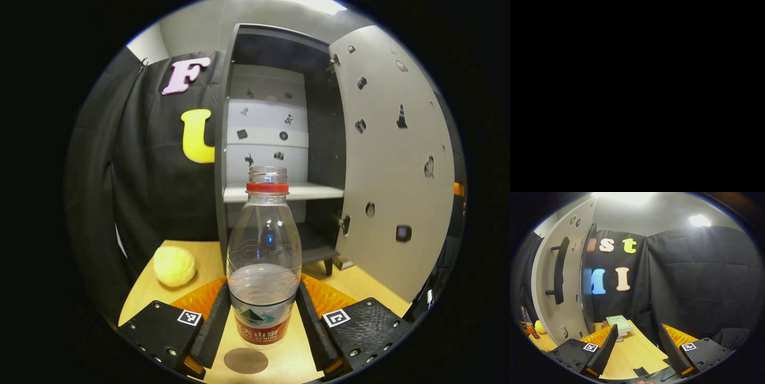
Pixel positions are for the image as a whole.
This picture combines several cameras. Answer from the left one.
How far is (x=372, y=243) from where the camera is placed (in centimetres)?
29.3

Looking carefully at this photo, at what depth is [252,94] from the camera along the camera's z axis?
1.916 ft

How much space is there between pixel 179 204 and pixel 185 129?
0.431m

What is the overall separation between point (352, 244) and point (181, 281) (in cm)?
49.5

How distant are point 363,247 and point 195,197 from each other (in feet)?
2.451

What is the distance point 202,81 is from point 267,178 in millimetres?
1010

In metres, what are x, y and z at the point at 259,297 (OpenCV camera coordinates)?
(0.002, 0.083, 0.097)

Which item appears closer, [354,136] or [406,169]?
[406,169]

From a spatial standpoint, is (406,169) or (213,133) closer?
(406,169)

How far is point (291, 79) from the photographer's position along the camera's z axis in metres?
0.593

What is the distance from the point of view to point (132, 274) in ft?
2.671

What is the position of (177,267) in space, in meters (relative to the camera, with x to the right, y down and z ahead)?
(-0.230, 0.250, 0.414)

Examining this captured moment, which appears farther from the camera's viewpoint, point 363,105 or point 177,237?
point 177,237

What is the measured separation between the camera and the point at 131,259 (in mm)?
818

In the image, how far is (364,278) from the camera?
1.315 feet

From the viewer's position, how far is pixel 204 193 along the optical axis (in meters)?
0.807

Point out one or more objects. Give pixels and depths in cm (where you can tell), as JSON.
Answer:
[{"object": "bottle", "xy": [264, 267], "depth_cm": 9.9}, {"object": "cabinet door", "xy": [391, 159], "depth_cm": 24.5}, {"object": "round coaster", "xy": [245, 360]}, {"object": "wooden worktop", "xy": [290, 363]}]

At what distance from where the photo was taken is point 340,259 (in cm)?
48.6
